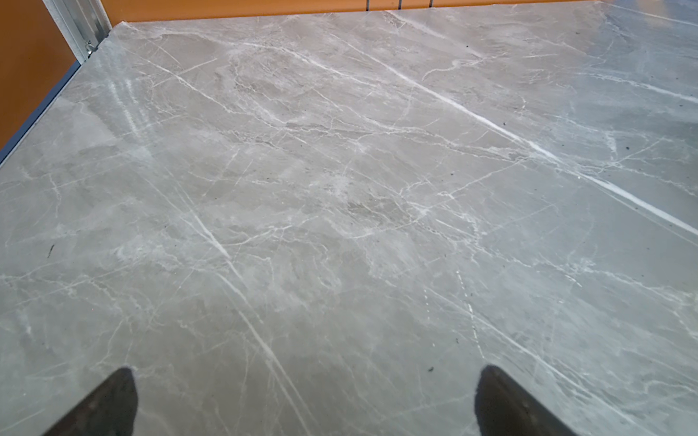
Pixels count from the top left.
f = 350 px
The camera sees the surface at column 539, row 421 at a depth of 8 cm.
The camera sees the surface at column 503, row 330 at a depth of 19 cm.
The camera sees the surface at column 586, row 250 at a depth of 22 cm.
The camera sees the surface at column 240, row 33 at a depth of 39 cm.
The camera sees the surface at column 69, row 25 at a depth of 36 cm.
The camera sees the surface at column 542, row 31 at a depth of 39 cm.
